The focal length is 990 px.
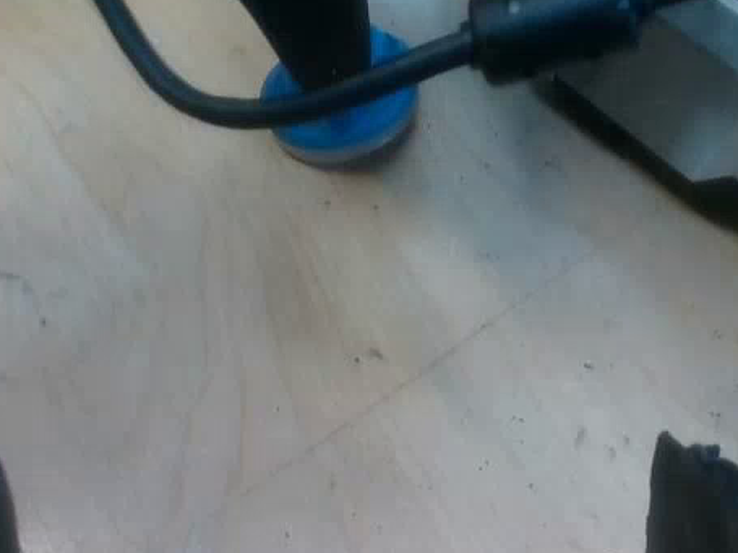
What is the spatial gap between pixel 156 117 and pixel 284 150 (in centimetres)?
5.0

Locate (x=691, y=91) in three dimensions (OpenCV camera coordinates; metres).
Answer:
(0.082, -0.047, 0.262)

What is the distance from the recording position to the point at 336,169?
0.32m

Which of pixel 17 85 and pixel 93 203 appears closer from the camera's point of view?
pixel 93 203

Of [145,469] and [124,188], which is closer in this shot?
[145,469]

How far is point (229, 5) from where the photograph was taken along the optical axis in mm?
369

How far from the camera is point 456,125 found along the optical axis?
0.32m

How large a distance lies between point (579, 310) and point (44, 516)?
0.501ft

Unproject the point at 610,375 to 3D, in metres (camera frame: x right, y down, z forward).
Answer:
(0.063, 0.026, 0.259)

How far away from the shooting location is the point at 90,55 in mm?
362

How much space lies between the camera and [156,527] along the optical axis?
248 millimetres

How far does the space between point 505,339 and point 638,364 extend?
3.5cm

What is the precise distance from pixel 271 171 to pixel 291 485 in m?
0.11

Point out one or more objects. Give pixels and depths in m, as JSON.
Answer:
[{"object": "tamper", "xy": [343, 128], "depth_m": 0.303}, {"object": "espresso machine", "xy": [707, 88], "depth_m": 0.257}]

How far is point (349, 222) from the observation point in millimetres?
301

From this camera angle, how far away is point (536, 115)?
1.041ft

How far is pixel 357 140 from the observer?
303 millimetres

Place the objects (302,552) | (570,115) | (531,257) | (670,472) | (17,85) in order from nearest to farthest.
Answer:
(670,472) < (302,552) < (531,257) < (570,115) < (17,85)
